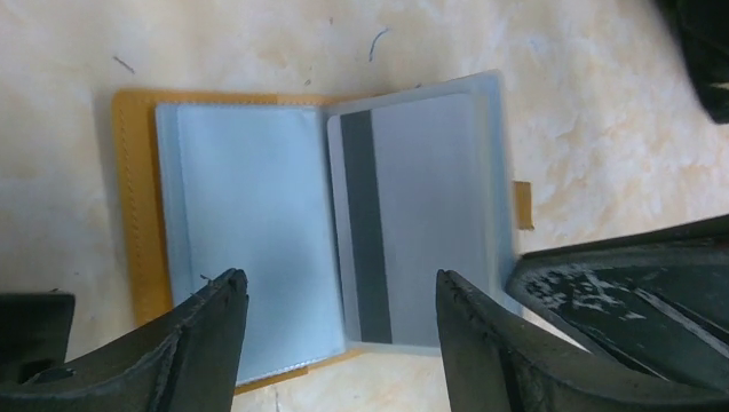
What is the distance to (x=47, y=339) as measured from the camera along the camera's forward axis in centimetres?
11.0

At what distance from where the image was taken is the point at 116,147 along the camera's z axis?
15.3 centimetres

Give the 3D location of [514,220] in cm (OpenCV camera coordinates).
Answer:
(4.8, 0.5, 16.3)

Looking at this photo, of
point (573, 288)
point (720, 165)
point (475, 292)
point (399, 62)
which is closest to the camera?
point (475, 292)

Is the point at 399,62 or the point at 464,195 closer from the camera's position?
the point at 464,195

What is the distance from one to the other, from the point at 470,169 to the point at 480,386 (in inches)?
3.02

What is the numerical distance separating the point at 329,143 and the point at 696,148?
12.79 inches

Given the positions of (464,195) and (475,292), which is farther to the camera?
(464,195)

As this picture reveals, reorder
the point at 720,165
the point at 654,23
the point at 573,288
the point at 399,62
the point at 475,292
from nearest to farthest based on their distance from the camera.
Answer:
1. the point at 475,292
2. the point at 573,288
3. the point at 399,62
4. the point at 654,23
5. the point at 720,165

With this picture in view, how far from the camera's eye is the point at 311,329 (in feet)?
0.603

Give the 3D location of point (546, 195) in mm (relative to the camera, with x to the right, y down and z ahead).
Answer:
(99, -6, 276)

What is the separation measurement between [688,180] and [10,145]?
0.412 meters

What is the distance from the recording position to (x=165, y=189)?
0.160 metres

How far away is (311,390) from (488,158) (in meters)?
0.109

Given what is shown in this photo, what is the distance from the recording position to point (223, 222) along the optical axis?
0.168 m

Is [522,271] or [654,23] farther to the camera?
[654,23]

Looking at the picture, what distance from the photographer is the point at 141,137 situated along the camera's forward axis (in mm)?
157

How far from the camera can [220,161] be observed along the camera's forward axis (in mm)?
167

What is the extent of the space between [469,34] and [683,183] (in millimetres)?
227

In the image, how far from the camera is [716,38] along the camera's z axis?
1.105ft

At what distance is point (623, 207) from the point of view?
320mm

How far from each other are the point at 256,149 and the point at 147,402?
115 millimetres

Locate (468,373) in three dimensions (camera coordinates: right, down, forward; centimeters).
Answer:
(2.3, 3.8, 11.1)
